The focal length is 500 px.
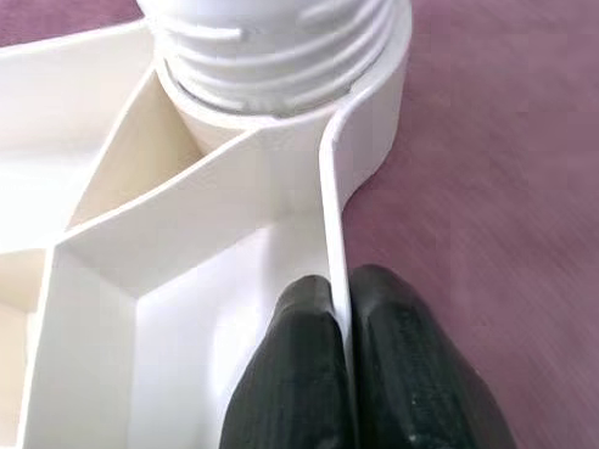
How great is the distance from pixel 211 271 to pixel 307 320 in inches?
3.19

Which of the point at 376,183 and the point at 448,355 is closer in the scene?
the point at 448,355

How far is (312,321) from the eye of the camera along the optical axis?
6.9cm

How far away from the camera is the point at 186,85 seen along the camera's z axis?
4.71 inches

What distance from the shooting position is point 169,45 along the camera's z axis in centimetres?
11.0

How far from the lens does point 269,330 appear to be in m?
0.074

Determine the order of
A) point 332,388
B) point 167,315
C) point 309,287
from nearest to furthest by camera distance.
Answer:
point 332,388 → point 309,287 → point 167,315

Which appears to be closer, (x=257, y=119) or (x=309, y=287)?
(x=309, y=287)

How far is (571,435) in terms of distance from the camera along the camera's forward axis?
10.6 centimetres

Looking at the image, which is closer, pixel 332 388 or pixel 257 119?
pixel 332 388

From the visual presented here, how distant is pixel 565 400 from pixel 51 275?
12.5cm

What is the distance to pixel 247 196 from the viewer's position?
13.3cm

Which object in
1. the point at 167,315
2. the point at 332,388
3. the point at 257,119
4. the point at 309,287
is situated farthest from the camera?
the point at 167,315

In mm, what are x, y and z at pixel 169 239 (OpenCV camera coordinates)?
(-35, 4, 135)

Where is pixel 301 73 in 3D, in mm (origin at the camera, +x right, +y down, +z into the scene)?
(0, -31, 106)

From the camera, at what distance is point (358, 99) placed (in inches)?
4.39

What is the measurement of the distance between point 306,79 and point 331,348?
6.2cm

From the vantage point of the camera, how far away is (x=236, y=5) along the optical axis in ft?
0.307

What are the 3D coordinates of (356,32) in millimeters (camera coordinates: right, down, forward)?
(11, -39, 103)

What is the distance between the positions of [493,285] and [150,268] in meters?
0.093

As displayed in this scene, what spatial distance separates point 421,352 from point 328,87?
66 mm

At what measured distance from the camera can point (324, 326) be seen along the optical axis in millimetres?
69

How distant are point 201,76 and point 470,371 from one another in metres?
0.084
